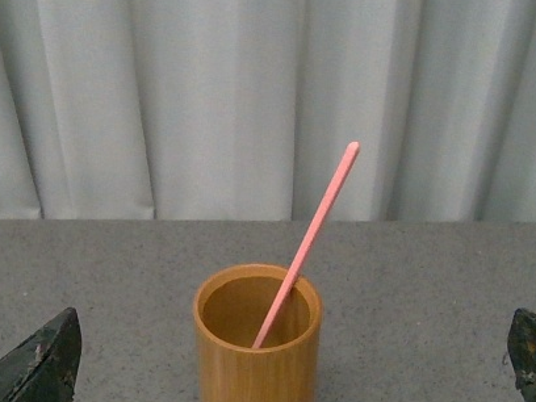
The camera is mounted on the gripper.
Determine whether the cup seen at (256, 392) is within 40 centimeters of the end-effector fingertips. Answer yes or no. yes
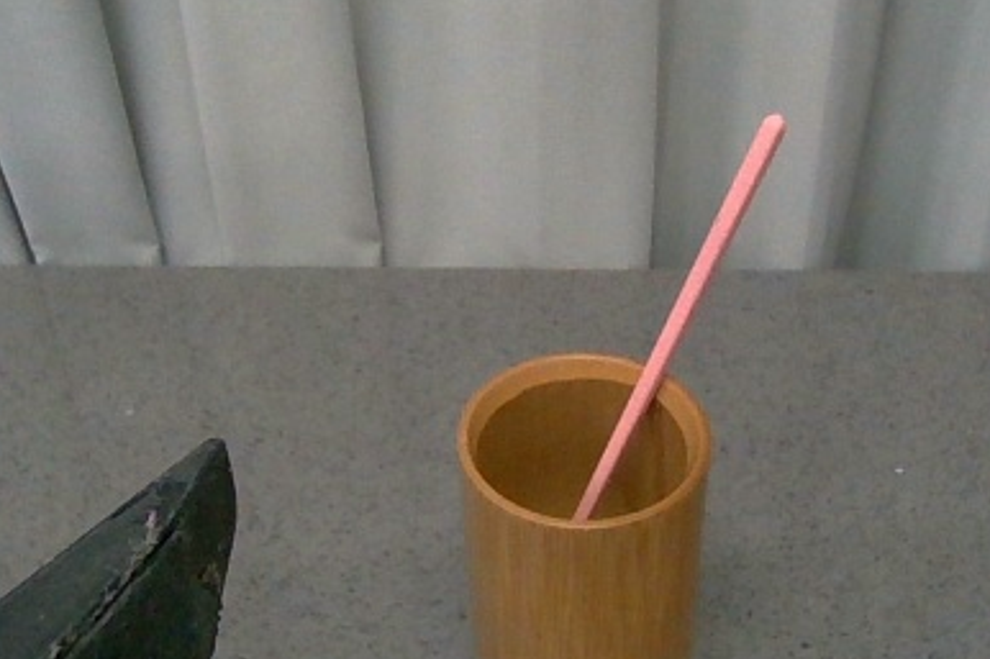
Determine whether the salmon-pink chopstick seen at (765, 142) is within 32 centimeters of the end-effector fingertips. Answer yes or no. yes
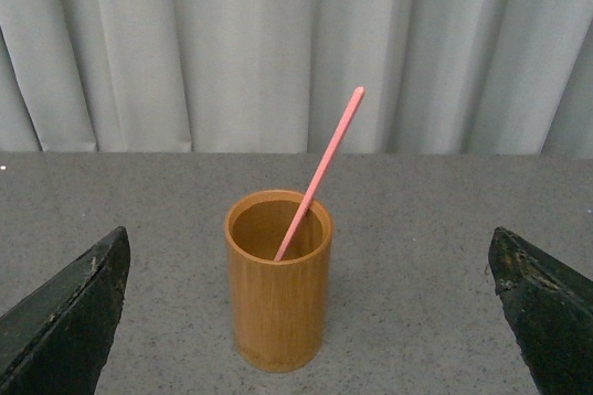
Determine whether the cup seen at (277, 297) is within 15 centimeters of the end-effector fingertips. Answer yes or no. no
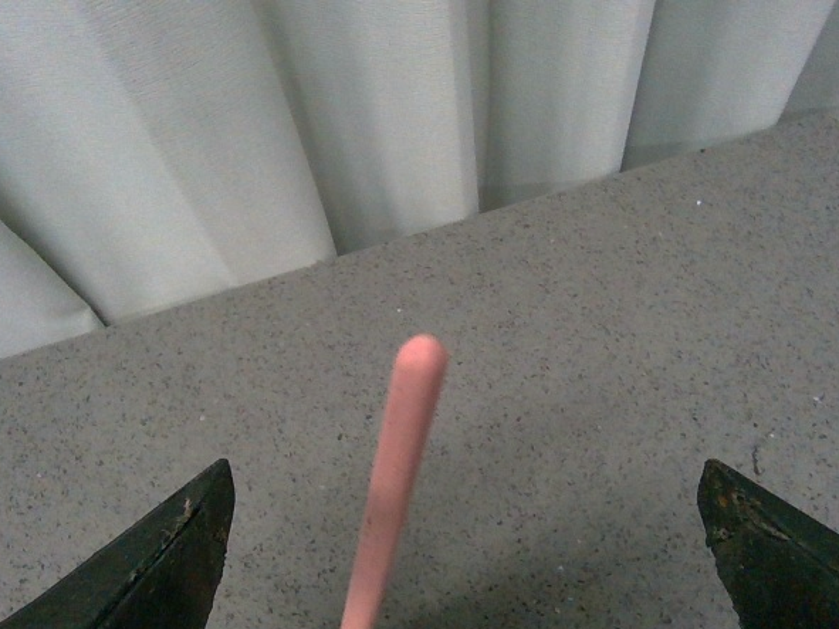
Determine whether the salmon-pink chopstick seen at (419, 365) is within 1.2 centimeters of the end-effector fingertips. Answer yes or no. no
